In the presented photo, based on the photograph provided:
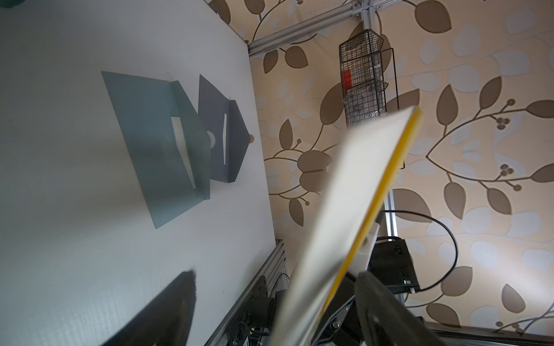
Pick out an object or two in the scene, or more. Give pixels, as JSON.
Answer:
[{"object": "envelope", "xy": [360, 210]}]

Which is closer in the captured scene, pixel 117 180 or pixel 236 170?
pixel 117 180

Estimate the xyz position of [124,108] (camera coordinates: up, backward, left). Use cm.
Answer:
(8.5, -27.5, 21.6)

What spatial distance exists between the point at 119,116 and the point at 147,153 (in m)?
0.06

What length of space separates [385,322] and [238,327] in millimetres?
489

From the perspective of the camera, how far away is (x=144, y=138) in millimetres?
298

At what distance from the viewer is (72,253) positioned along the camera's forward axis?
209mm

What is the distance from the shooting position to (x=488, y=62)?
1.744ft

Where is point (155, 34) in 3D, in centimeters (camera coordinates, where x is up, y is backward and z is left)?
(22.8, -33.8, 21.3)

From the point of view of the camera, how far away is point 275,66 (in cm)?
74.0

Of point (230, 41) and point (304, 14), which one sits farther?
point (304, 14)

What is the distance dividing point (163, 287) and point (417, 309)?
0.78m

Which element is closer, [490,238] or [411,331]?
[411,331]

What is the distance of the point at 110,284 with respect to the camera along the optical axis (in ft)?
0.78

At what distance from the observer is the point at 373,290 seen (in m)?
0.08

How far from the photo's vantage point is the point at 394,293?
27.6cm

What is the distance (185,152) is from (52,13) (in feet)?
0.70

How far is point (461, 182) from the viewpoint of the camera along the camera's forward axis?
576 mm
